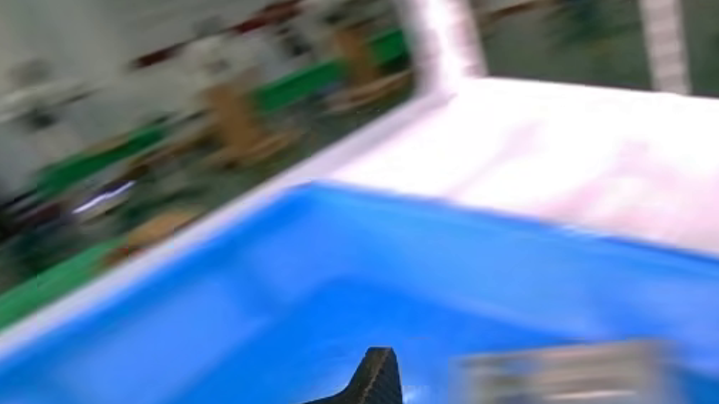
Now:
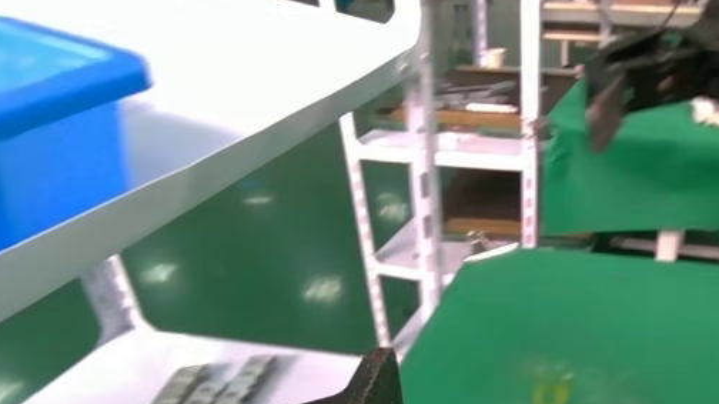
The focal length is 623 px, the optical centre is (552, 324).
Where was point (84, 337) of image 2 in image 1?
hidden
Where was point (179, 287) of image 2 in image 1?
hidden
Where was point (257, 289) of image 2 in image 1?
hidden
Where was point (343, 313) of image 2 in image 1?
hidden
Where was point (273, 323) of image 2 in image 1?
hidden
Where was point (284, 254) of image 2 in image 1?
hidden
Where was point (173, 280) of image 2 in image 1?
hidden
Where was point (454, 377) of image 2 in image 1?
out of view
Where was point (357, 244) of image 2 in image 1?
hidden
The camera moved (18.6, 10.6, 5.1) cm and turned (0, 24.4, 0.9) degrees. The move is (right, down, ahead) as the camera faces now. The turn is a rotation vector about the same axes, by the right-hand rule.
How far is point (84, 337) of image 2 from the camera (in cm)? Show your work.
Same point in image 1: hidden, so can't triangulate
Depth by eye ≈ 205.4 cm
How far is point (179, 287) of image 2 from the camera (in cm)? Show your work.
Same point in image 1: hidden, so can't triangulate
Depth by eye ≈ 231.3 cm
